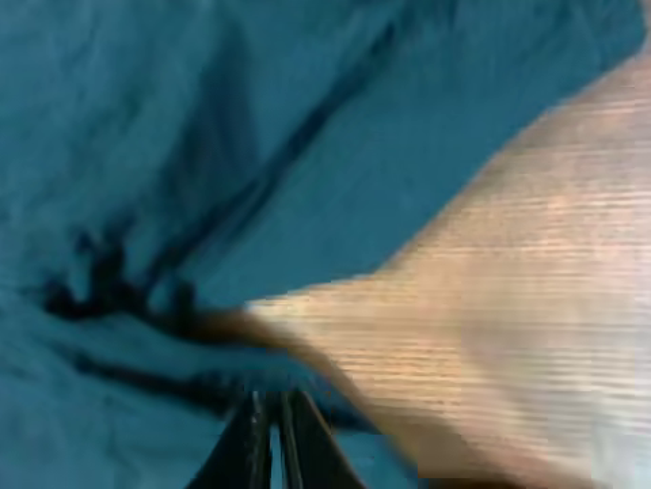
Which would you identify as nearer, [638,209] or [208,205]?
[638,209]

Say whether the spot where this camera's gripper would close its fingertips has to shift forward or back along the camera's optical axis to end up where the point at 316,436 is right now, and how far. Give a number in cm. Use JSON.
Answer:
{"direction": "back", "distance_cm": 2.6}

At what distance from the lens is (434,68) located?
146 millimetres

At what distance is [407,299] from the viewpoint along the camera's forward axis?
160mm

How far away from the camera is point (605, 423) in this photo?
150 millimetres

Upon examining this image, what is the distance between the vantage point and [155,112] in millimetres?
167

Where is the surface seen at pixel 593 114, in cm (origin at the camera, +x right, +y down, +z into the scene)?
(8.2, -4.0, 14.3)

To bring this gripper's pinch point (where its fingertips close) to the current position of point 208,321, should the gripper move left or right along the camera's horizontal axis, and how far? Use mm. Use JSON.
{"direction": "left", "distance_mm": 38}

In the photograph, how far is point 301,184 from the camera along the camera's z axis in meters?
0.16

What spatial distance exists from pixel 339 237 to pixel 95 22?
133 millimetres

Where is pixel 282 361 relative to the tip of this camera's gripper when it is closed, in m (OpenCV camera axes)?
(-0.007, 0.011, 0.075)

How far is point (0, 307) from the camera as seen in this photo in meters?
0.19

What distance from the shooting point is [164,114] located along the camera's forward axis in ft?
0.55

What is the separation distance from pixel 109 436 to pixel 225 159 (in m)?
0.13

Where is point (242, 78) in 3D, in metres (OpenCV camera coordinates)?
(-0.031, -0.061, 0.159)

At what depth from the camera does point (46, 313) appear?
7.40 inches

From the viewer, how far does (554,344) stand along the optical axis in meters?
0.15

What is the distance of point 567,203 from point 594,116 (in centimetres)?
2.7

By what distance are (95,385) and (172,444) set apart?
4.3 cm

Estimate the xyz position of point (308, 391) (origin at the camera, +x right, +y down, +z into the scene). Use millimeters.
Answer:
(-7, 57, 169)

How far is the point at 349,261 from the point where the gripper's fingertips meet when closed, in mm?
74

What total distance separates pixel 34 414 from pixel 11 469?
0.03m

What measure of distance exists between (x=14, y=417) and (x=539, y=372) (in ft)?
0.75
